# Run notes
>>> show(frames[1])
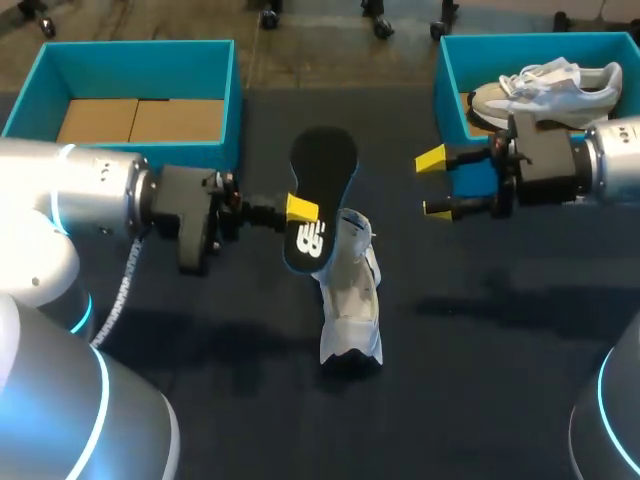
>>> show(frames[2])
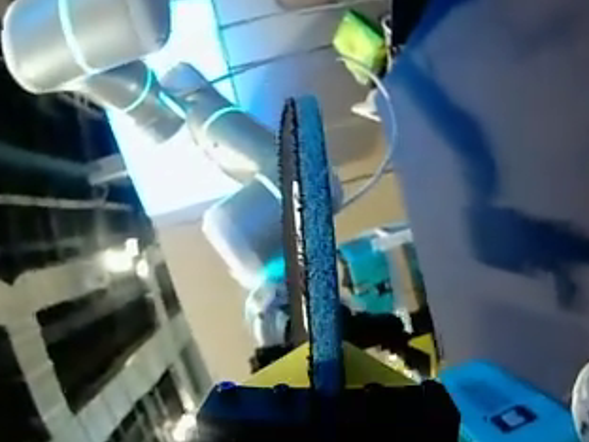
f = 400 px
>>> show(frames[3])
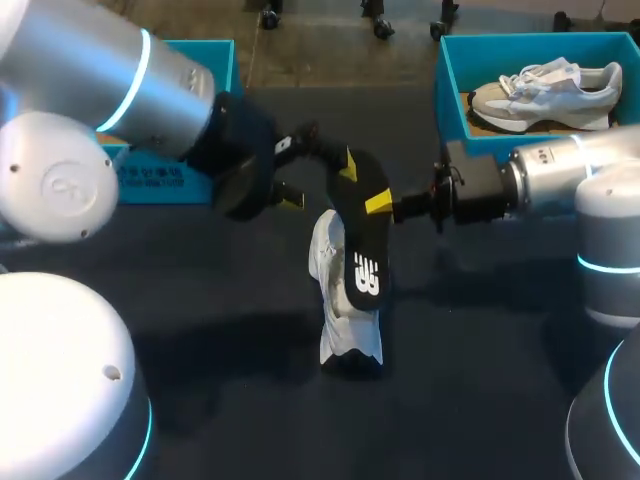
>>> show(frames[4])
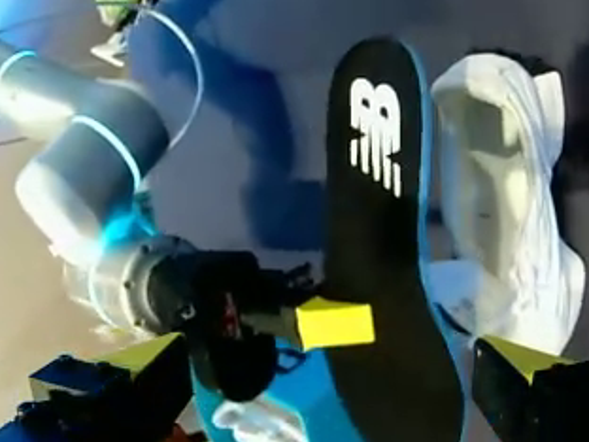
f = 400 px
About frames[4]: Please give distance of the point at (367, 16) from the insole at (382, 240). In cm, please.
around 30.2 centimetres
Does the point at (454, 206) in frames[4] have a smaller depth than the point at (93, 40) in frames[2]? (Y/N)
Y
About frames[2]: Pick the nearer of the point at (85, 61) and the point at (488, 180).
the point at (85, 61)
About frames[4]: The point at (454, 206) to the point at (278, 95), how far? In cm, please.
around 32.5 centimetres
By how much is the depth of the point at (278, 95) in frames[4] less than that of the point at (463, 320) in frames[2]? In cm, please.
26.4 centimetres
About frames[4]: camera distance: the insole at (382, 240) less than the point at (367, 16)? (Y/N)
Y
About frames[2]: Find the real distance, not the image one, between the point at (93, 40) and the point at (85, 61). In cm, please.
around 2.6 centimetres
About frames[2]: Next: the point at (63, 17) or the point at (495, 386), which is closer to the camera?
the point at (63, 17)
